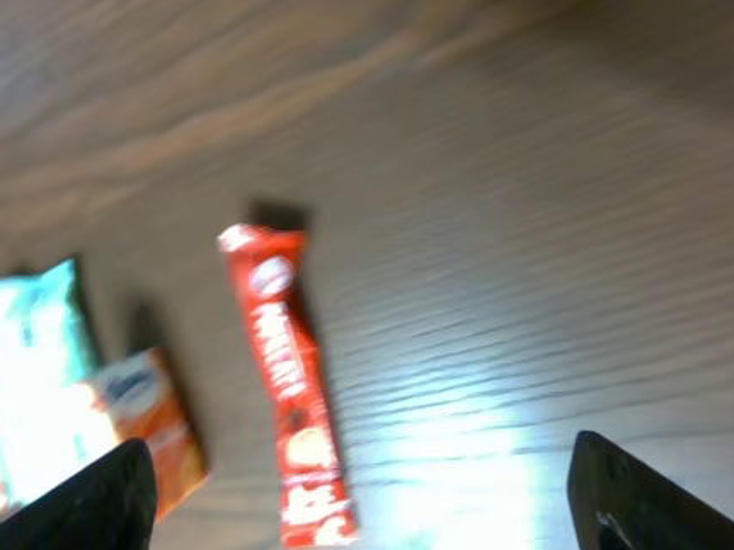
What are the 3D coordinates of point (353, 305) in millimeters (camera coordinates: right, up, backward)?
(-6, -13, -243)

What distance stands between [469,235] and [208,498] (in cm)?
19.3

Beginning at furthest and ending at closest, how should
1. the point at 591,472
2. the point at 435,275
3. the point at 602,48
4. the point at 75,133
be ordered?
the point at 75,133 > the point at 435,275 > the point at 602,48 > the point at 591,472

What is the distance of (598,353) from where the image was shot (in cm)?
21.4

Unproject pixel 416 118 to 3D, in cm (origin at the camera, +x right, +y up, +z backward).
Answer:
(2.0, 6.2, -22.1)

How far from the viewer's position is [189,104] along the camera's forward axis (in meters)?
0.252

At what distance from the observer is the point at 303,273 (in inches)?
9.75

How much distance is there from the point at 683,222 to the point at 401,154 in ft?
0.350

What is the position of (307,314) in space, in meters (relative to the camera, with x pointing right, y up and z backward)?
(-0.027, -0.018, -0.250)

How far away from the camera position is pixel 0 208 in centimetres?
30.0

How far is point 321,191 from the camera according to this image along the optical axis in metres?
0.239

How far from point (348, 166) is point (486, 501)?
15.6 cm

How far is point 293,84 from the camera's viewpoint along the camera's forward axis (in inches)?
9.24

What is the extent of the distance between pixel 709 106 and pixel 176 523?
1.026 feet

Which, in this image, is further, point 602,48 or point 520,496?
point 520,496

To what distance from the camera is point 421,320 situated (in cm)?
23.4

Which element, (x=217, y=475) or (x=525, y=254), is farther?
(x=217, y=475)

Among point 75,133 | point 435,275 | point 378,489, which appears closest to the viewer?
point 435,275

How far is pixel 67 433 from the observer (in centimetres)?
28.1

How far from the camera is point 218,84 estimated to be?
24.6cm

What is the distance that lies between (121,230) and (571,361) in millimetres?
219

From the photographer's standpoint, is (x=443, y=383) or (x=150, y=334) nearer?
(x=443, y=383)

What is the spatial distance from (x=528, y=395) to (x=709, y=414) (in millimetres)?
64
